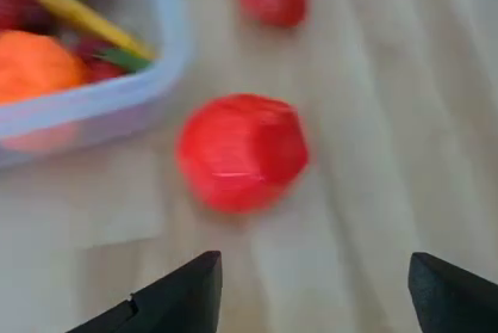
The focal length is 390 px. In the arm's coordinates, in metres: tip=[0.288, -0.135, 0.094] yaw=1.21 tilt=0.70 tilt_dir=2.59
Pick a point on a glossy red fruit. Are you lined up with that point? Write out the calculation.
Glossy red fruit: at (243, 148)
Spot straight below the gripper: (274, 300)
Offset right in the picture: about -0.021 m
Offset up in the picture: about 0.055 m
Picture right, in the arm's axes = (cos(yaw), sin(yaw)) = (cos(1.21), sin(1.21)) = (0.353, 0.936)
Picture up, in the arm's axes = (-sin(yaw), cos(yaw)) = (-0.936, 0.353)
Move = offset right * picture right + offset up * picture up = -0.021 * (0.353, 0.936) + 0.055 * (-0.936, 0.353) = (-0.059, 0.000) m
Target = tip + move = (0.288, -0.135) + (-0.059, 0.000) = (0.229, -0.135) m
Distance to move = sqrt((-0.059)^2 + 0.000^2) = 0.059 m
Lined up (within 0.02 m)? 0.059 >= 0.02, so no
